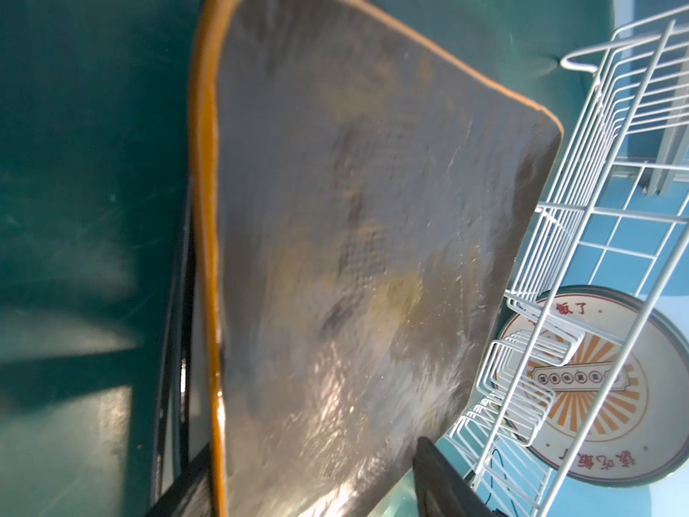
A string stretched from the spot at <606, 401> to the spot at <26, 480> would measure 46.9 centimeters.
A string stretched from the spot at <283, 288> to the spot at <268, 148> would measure 3.6 centimeters.
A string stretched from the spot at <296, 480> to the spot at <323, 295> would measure 8.0 centimeters.
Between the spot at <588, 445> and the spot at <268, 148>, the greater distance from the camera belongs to the spot at <588, 445>.
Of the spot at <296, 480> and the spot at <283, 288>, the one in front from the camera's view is the spot at <283, 288>.
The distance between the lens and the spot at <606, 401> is 33.3 centimeters.
